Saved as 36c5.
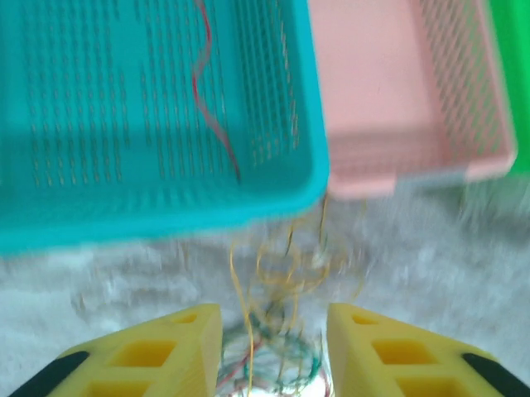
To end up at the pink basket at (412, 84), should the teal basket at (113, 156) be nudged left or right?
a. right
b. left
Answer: a.
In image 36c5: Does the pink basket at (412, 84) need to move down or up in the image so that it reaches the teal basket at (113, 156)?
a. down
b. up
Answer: a.
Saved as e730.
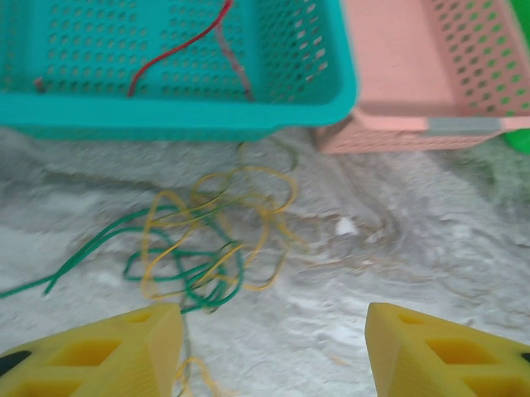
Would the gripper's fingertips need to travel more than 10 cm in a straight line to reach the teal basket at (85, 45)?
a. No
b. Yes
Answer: b.
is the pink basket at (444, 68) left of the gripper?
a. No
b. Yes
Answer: a.
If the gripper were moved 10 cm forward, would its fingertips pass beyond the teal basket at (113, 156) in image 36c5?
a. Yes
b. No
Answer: b.
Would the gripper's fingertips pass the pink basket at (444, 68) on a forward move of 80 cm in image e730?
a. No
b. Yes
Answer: b.
